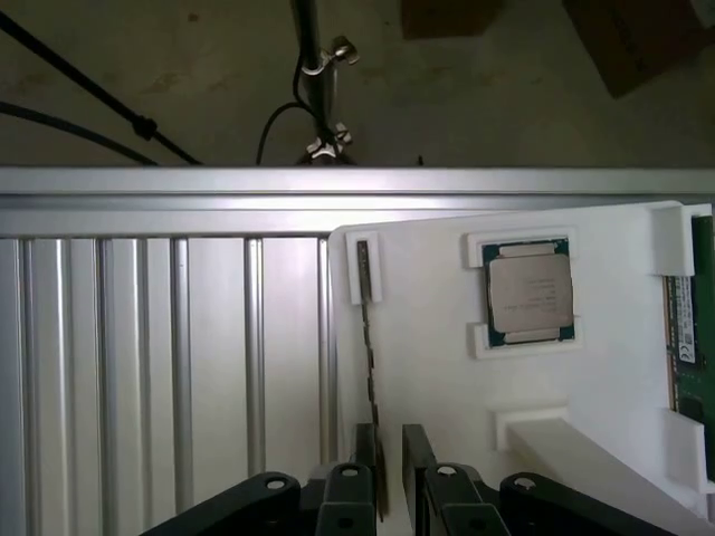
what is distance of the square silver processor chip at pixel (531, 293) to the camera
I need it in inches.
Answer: About 8.7 inches.
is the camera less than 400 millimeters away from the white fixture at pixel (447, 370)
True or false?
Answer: True.
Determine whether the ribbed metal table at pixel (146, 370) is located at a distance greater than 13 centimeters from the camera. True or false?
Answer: True.
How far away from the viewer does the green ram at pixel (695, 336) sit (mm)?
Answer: About 221 millimeters.
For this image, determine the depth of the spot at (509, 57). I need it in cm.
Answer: About 111.1 centimeters.
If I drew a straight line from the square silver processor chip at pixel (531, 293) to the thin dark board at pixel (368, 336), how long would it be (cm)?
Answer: About 8.6 centimeters.
